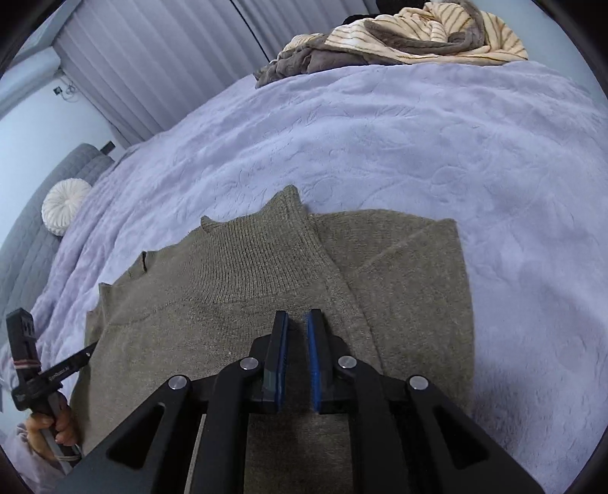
**Question:** From the viewpoint of this shot, is the surface at (184, 161) under 16 cm away?
**Answer:** no

**Question:** Please report the distance between the lens and the surface at (458, 175). Answer in centimeters.
**Answer:** 12

**Question:** I'd like the distance from the camera to the surface at (328, 224). Answer in centimeters.
**Answer:** 14

**Question:** Is the surface at (394, 209) farther from the camera than the surface at (232, 391)?
**Answer:** yes

**Question:** More than 7 cm between the camera and the surface at (313, 322)?
**Answer:** yes

**Question:** How distant is the surface at (328, 224) from the surface at (232, 391)? Answer in centimeters.
**Answer:** 11

